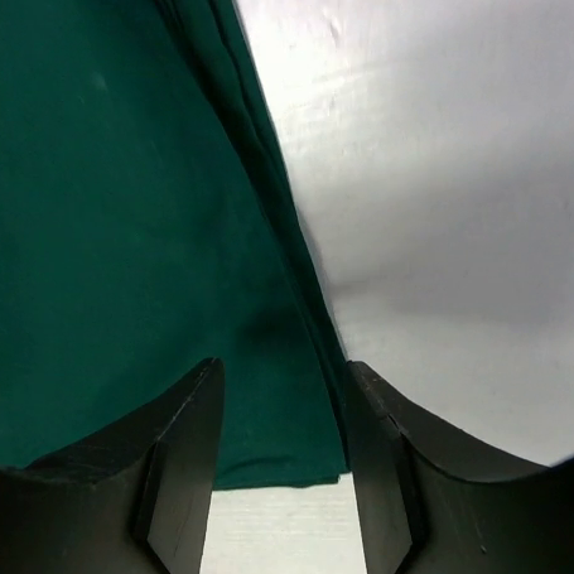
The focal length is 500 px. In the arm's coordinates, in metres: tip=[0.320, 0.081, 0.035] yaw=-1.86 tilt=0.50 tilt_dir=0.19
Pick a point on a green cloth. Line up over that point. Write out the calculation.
Green cloth: pixel (91, 232)
Where the gripper would land: (294, 324)
Error right in the picture ≈ -0.076 m
Error up in the picture ≈ 0.027 m
Picture right, in the arm's axes = (cos(yaw), sin(yaw)) = (cos(-1.86), sin(-1.86)) = (-0.285, -0.958)
Picture up, in the arm's axes = (-sin(yaw), cos(yaw)) = (0.958, -0.285)
Move = error right × picture right + error up × picture up = -0.076 × (-0.285, -0.958) + 0.027 × (0.958, -0.285) = (0.048, 0.065) m
Target = tip + move = (0.320, 0.081) + (0.048, 0.065) = (0.368, 0.146) m
Distance to move = √(0.048² + 0.065²) = 0.081 m
Lined up to begin with (within 0.02 m)? 0.081 ≥ 0.02, so no
